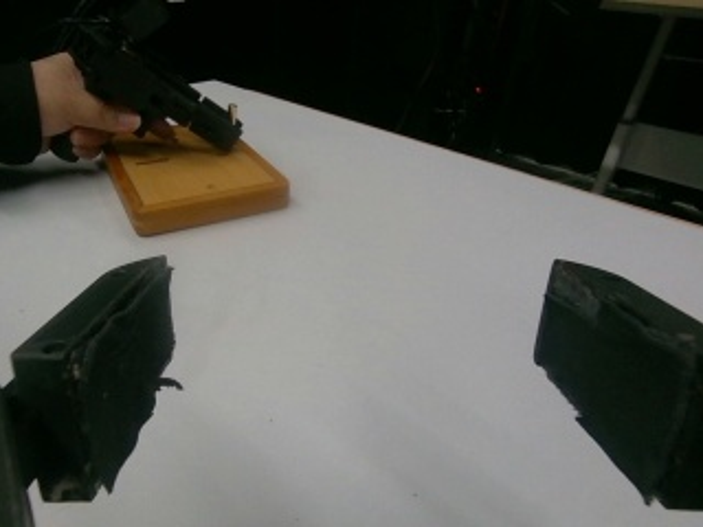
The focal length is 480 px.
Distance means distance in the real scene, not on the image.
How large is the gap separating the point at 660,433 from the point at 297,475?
14.6 centimetres

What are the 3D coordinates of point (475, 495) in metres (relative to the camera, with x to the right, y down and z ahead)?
(0.048, 0.091, 0.192)

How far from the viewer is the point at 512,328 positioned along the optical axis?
28.0cm

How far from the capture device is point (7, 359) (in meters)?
0.220

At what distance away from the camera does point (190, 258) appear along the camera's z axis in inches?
12.11

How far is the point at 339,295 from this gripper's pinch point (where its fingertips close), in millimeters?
178

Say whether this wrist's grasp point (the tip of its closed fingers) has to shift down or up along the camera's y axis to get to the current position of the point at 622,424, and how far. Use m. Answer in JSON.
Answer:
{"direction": "down", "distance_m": 0.020}

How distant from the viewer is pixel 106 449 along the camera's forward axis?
6.6 centimetres

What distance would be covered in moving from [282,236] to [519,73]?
4.786 ft

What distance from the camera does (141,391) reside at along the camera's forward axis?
0.078m

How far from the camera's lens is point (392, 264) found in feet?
1.067

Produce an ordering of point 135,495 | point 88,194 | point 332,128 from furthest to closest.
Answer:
point 332,128, point 88,194, point 135,495

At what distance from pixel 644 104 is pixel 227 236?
1.620m

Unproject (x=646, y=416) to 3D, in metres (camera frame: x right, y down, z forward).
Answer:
(0.045, 0.023, 0.077)

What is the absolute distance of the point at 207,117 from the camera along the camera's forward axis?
37.9 cm

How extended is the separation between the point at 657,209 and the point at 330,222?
197.1cm

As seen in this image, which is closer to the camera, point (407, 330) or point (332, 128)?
point (407, 330)

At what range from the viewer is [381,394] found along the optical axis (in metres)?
0.229

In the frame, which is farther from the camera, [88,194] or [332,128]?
[332,128]

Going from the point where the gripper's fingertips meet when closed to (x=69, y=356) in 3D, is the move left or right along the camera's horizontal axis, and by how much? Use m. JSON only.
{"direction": "left", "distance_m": 0.035}

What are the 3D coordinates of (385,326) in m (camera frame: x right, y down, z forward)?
(0.018, 0.035, 0.271)

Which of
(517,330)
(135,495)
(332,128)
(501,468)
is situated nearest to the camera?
(135,495)

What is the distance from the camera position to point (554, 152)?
1757 mm

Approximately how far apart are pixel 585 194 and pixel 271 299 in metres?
0.320

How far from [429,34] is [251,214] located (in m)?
1.345

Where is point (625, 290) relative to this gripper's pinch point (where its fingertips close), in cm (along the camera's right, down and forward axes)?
(4.9, -0.2, -2.5)

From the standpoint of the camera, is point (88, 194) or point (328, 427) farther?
point (88, 194)
